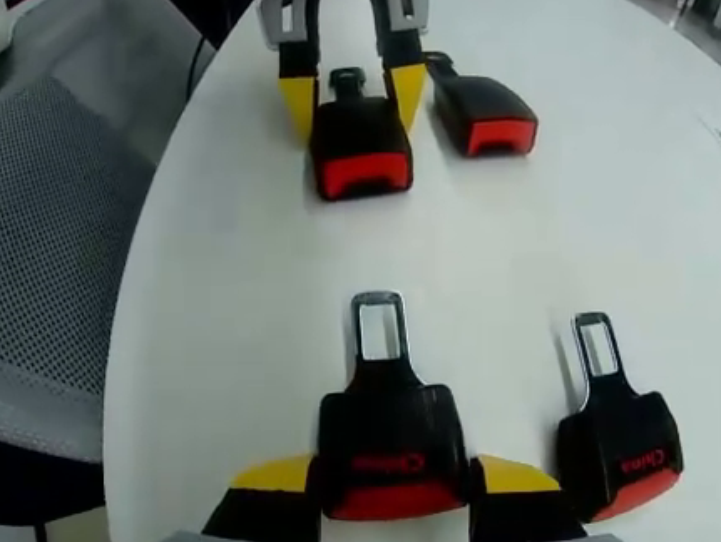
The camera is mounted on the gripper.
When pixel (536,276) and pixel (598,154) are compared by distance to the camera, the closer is pixel (536,276).
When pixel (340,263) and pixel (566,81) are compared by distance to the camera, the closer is pixel (340,263).
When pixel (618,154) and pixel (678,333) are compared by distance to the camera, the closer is pixel (678,333).
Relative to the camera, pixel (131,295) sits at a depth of 17.3 centimetres.
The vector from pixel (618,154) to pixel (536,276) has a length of 16.5 centimetres.
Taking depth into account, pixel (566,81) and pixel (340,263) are 30.7 centimetres apart.
